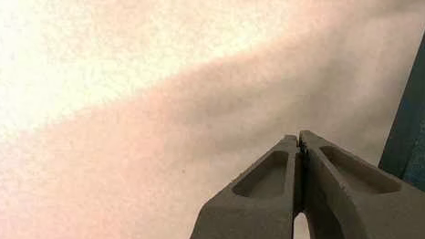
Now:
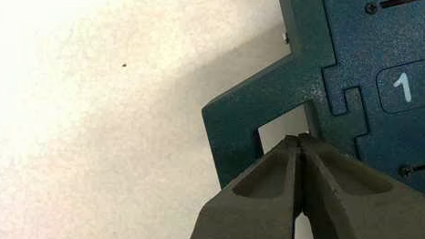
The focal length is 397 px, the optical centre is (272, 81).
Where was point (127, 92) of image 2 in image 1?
[225, 14]
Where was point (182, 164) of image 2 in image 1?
[270, 102]
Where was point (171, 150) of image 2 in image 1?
[260, 85]
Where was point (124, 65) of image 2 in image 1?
out of view
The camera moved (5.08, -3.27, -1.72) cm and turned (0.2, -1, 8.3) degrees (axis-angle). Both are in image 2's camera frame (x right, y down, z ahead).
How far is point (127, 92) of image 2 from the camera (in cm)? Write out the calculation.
Same point in image 1: (225, 14)
Lens distortion: small
Without the rotation = (225, 14) rotated by (-0.2, 1, -8.3) degrees = (223, 23)
Parallax in x = 223 − 127 = 96 px
Pixels from centre = 223 − 272 = -49 px
Depth = (focal length × move right − pixels from centre × move ahead) / parallax = (397 × 5.08 − (-49) × (-1.72)) / 96 = (2016.76 − 84.28) / 96 = 1932.48 / 96 = 20.1 cm
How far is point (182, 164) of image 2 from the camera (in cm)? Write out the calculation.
Same point in image 1: (270, 102)
Lens distortion: small
Without the rotation = (270, 102) rotated by (-0.2, 1, -8.3) degrees = (280, 103)
Parallax in x = 280 − 182 = 98 px
Pixels from centre = 280 − 272 = 8 px
Depth = (focal length × move right − pixels from centre × move ahead) / parallax = (397 × 5.08 − 8 × (-1.72)) / 98 = (2016.76 − (-13.76)) / 98 = 2030.52 / 98 = 20.7 cm
